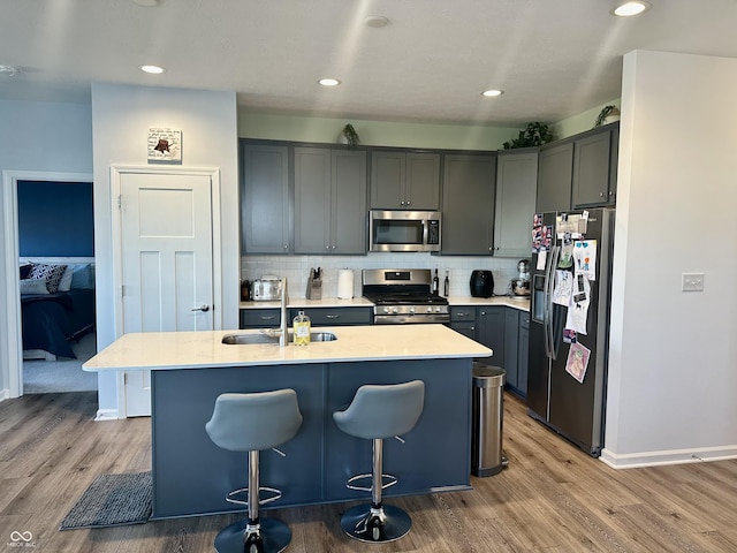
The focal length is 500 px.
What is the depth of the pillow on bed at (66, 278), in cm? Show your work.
Endpoints: (68, 266), (63, 291)
Physical size ≈ 38.4 cm
Size in the image = √((68 − 63)² + (291 − 266)²) = 25 px
Depth = focal length × physical size / size in the image = 500 × 38.4 / 25 = 768.0 cm
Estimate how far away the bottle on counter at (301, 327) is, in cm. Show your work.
Endpoints: (301, 309), (301, 345)
Physical size ≈ 20.0 cm
Size in the image = 345 − 309 = 36 px
Depth = focal length × physical size / size in the image = 500 × 20.0 / 36 = 277.8 cm
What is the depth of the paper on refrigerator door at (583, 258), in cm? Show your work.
Endpoints: (591, 239), (590, 280)
Physical size ≈ 27.9 cm
Size in the image = √((591 − 590)² + (280 − 239)²) = 41 px
Depth = focal length × physical size / size in the image = 500 × 27.9 / 41 = 340.2 cm
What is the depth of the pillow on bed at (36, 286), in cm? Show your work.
Endpoints: (20, 286), (47, 286)
Physical size ≈ 37.1 cm
Size in the image = 47 − 20 = 27 px
Depth = focal length × physical size / size in the image = 500 × 37.1 / 27 = 687.0 cm
